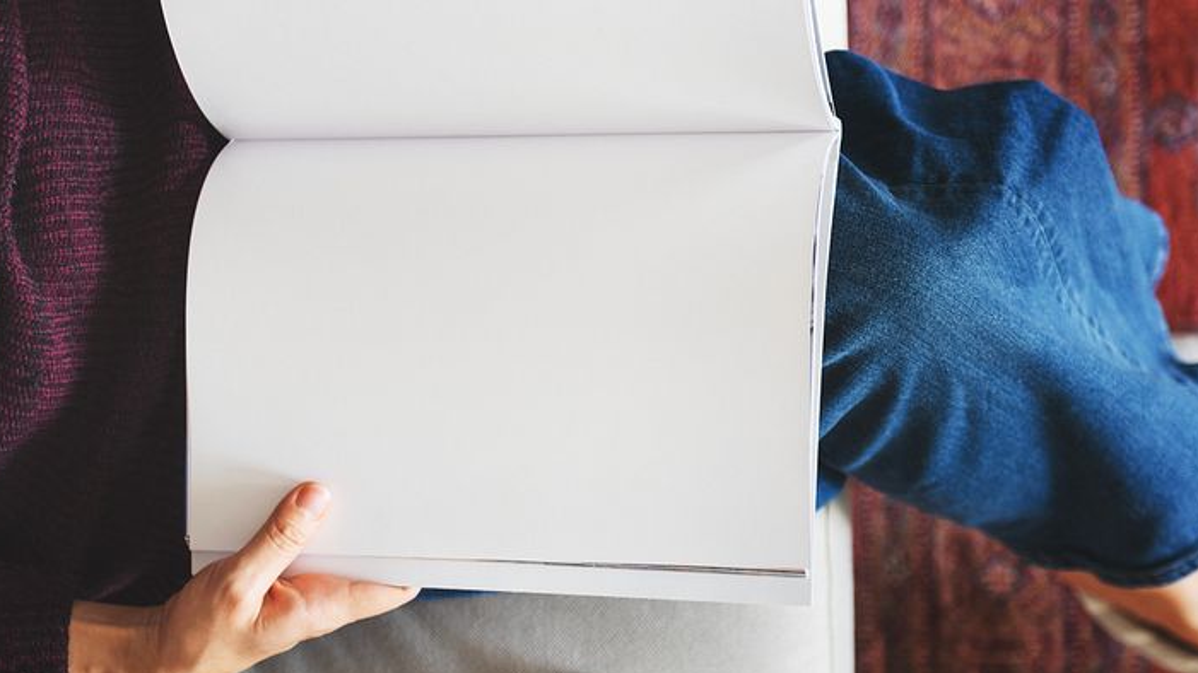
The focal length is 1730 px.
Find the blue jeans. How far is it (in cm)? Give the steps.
Location: (1014, 339)
Edges: (836, 52), (1171, 578)
Size in the image = √((1171 − 836)² + (578 − 52)²) = 624 px
True size ≈ 30.1 cm
Distance = focal length × true size ÷ size in the image = 1730 × 30.1 ÷ 624 = 83.5 cm
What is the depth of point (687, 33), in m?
0.724
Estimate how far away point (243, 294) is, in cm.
77.0
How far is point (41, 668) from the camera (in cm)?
82.1
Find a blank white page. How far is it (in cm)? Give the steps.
Location: (511, 344)
Edges: (188, 344), (814, 349)
Size in the image = √((814 − 188)² + (349 − 344)²) = 626 px
True size ≈ 27.2 cm
Distance = focal length × true size ÷ size in the image = 1730 × 27.2 ÷ 626 = 75.2 cm
